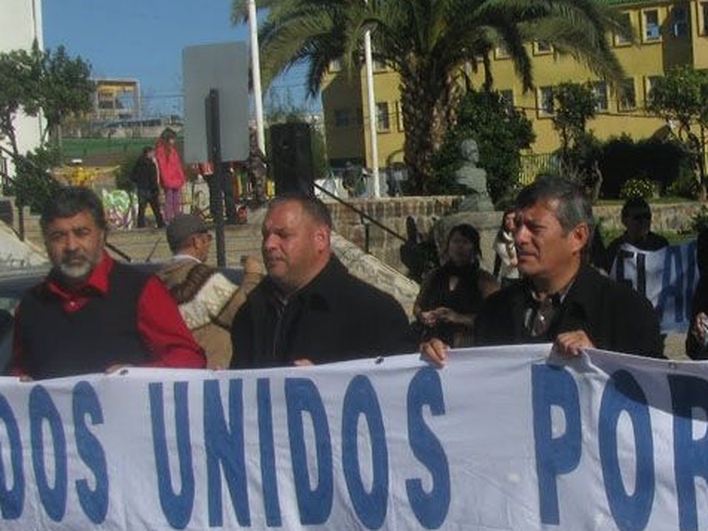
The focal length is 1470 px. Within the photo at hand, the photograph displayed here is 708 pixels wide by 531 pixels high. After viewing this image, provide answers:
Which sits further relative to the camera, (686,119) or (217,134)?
(686,119)

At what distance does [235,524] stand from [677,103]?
1767 inches

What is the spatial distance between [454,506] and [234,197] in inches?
704

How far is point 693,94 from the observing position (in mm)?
47662

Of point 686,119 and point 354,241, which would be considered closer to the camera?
point 354,241

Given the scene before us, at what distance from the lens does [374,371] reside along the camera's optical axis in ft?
15.0

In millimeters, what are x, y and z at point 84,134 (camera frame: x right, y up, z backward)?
(-11581, 5644, -64688)

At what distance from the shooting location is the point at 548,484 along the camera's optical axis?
4.27 metres

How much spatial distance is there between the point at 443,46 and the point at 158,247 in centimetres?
825

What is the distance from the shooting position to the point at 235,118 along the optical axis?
463 inches

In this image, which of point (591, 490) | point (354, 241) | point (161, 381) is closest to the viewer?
point (591, 490)

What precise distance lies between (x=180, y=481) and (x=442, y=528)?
970 millimetres

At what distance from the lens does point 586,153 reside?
4713 centimetres

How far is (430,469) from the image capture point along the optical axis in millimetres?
4470

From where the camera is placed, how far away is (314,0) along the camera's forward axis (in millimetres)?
27066

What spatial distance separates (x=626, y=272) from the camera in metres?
11.3

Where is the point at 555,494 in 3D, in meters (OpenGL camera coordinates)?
(0.59, -0.67, -4.26)

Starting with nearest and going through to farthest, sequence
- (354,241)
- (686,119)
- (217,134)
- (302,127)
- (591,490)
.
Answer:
(591,490) → (217,134) → (302,127) → (354,241) → (686,119)

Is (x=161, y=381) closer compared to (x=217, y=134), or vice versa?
(x=161, y=381)

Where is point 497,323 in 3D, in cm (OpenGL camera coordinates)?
(47, -19, -476)

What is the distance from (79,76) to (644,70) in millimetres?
42017

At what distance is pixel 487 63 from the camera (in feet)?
90.3

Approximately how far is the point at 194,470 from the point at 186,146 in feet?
24.9
